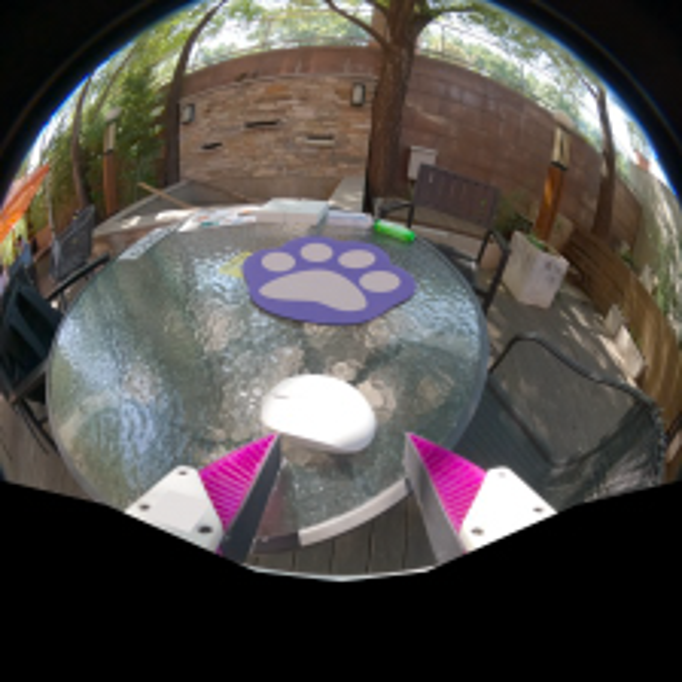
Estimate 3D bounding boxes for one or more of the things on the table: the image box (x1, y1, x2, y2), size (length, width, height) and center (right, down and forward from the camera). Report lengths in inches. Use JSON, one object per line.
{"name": "white computer mouse", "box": [262, 374, 378, 454], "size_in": [3.6, 2.3, 1.2], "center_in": [-0.7, 2.5, 8.4]}

